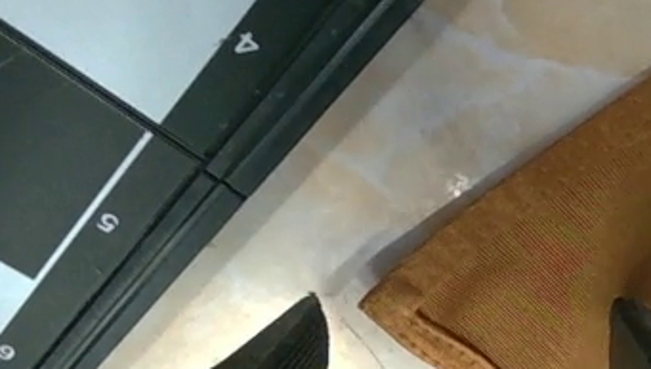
Q: Work out how far the surface at (321,167) is from the camera's viewpoint. [m]
A: 0.141
Q: How much extra depth does the surface at (285,218) have over the surface at (176,209)? [m]
A: 0.025
Q: camera-to-surface at (468,320) minus camera-to-surface at (52,199)? [m]
A: 0.024
Q: Please determine how far apart the surface at (52,199) and the surface at (285,218) are. [m]
A: 0.039
Q: Tell me the distance between the surface at (176,209) and the surface at (216,108). [m]
A: 0.018
Q: If I drew a straight line from the surface at (468,320) to the surface at (321,167), how long would it be? [m]
A: 0.040
Q: Say the depth of the surface at (216,108). [m]
A: 0.114
